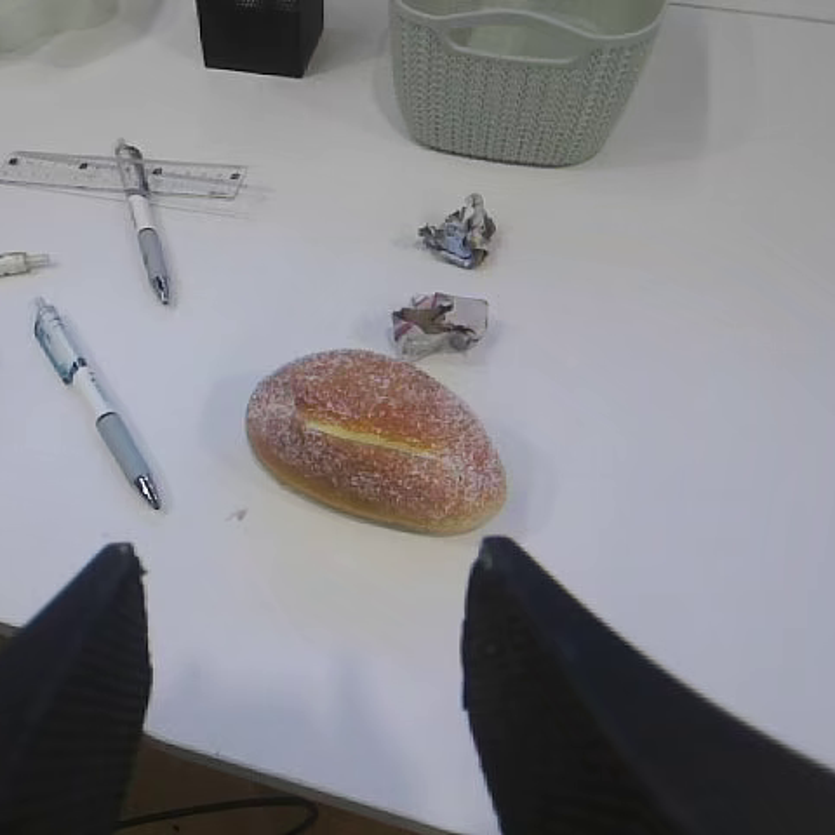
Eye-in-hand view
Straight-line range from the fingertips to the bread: 218mm.
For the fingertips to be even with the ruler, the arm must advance 433mm.
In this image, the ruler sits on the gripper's left.
